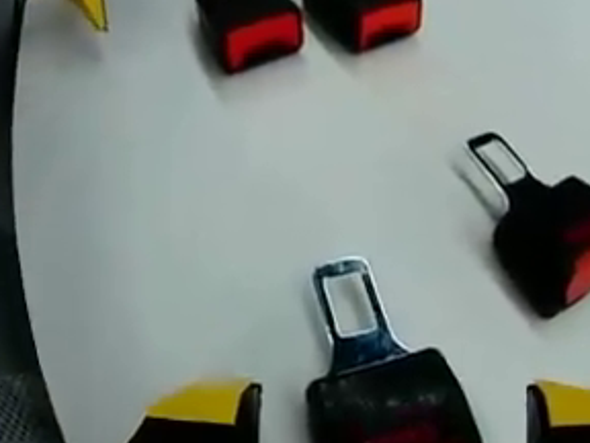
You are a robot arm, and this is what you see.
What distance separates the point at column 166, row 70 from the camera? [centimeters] 25
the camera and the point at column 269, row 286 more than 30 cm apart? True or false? False.
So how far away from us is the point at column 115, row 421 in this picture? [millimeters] 149
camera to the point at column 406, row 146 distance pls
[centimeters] 21
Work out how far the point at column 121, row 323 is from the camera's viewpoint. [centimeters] 17
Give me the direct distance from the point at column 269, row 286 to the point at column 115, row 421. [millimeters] 86
